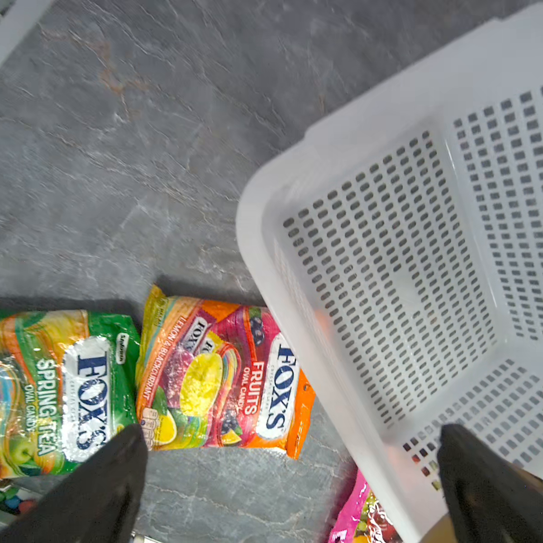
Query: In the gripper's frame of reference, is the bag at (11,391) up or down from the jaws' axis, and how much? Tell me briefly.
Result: Move 86 millimetres down.
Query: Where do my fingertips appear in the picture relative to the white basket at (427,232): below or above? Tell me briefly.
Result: In the picture, the fingertips are below the white basket at (427,232).
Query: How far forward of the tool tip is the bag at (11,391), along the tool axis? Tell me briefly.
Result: The bag at (11,391): 97 millimetres.
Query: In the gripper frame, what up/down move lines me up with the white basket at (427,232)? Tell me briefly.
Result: Move the gripper 27 millimetres down.
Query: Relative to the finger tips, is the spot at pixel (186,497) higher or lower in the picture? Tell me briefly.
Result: In the picture, the spot at pixel (186,497) appears lower than the finger tips.
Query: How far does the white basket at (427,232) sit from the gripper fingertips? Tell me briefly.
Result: Roughly 285 millimetres.
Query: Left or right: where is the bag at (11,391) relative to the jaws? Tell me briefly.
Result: Left, no doubt.
